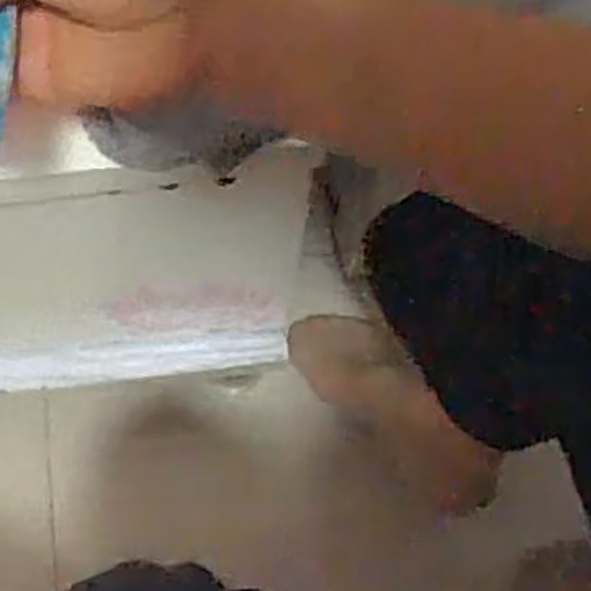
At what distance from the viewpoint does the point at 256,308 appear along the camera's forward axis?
774 millimetres

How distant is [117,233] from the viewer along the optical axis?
73.8 cm

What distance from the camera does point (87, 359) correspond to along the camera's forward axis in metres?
0.752

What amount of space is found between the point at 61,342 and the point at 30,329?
2.7 cm

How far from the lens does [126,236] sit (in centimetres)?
74.1

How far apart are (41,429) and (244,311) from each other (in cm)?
22.0

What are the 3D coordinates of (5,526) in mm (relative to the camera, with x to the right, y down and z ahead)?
(-252, 200, 823)

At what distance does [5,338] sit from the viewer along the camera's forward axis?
73.5cm

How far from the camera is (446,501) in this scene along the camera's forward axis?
82.5 cm

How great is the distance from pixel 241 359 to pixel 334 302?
149 mm

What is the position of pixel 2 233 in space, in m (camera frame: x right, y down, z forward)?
(-0.226, -0.047, 0.712)

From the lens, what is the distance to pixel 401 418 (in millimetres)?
849

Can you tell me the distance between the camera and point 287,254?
2.526 feet

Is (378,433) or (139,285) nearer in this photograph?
(139,285)

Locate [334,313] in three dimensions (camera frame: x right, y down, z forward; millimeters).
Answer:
(35, 16, 891)

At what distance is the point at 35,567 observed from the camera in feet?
2.702

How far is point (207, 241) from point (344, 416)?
0.681 feet

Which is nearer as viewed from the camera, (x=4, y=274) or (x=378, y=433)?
(x=4, y=274)

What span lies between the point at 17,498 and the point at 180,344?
0.705ft

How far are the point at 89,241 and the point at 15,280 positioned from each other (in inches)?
2.56
